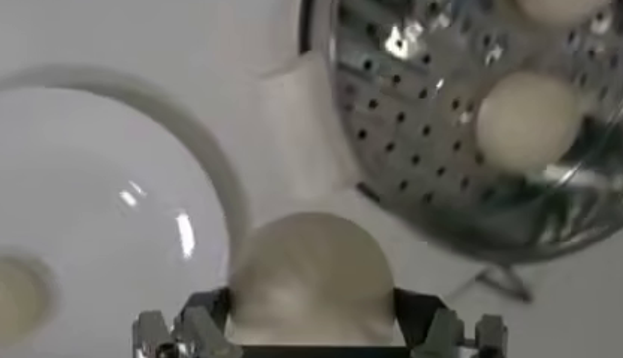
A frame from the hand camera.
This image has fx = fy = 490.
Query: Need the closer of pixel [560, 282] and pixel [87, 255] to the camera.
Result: pixel [87, 255]
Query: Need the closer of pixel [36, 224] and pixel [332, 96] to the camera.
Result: pixel [332, 96]
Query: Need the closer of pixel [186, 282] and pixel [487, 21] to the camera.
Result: pixel [487, 21]
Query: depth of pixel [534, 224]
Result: about 38.4 centimeters
